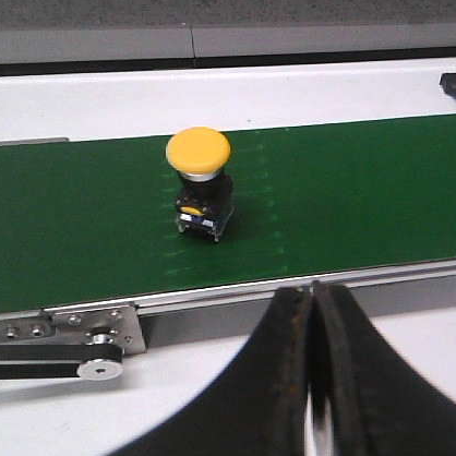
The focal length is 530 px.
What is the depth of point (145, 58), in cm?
59.4
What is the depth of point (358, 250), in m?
0.371
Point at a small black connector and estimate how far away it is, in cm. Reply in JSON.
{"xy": [452, 83], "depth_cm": 60.0}
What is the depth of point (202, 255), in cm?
36.1
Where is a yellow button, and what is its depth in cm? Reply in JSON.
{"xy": [196, 151], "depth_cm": 32.2}
